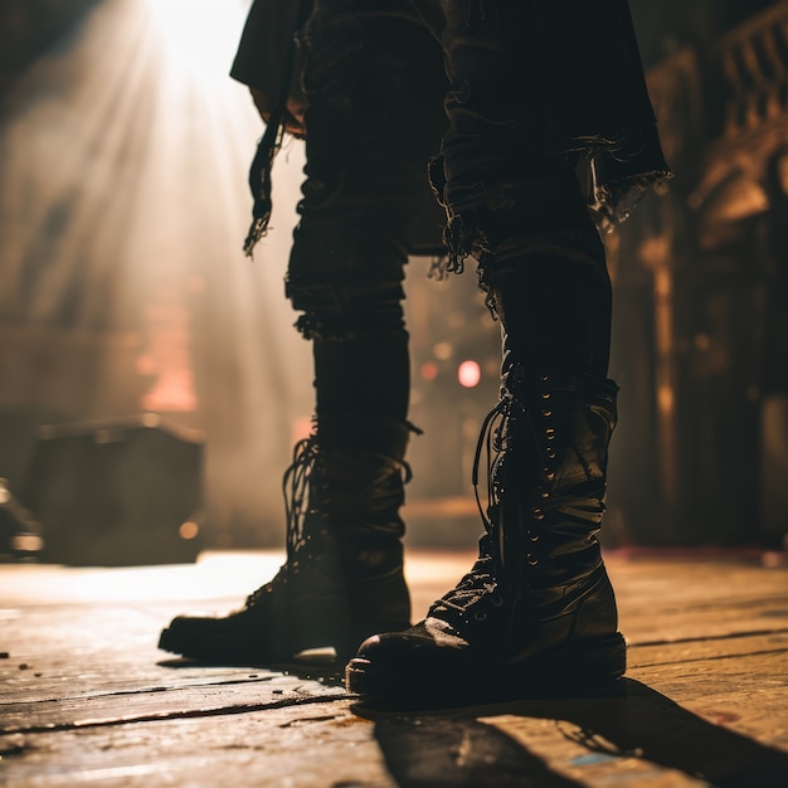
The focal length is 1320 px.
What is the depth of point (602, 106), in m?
1.271
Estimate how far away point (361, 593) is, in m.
1.454
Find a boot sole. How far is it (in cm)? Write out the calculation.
Location: (496, 677)
Opposite edges: (348, 690), (624, 667)
Apparent size = √((624 - 348)² + (690 - 667)²) = 277 px
True size ≈ 25.2 cm
Distance = focal length · true size / apparent size = 1320 · 25.2 / 277 = 120.1 cm
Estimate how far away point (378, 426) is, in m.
1.501
